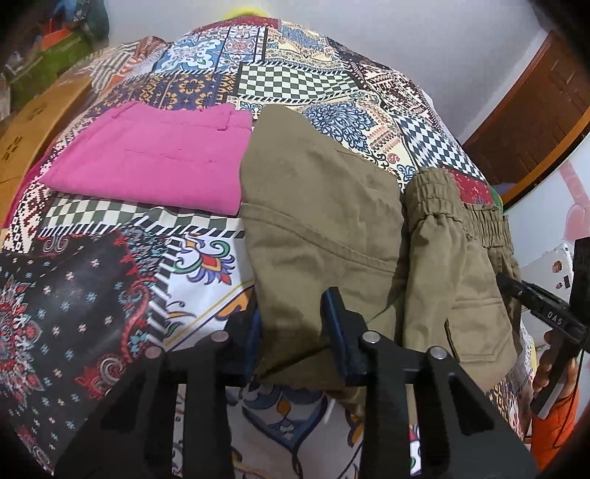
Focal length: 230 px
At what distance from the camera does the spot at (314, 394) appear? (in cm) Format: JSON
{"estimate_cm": 10.3}
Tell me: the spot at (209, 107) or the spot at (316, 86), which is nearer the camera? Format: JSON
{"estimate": "spot at (209, 107)"}
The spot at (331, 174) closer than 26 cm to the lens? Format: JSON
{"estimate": true}
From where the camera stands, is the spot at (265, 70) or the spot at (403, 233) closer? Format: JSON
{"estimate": "spot at (403, 233)"}
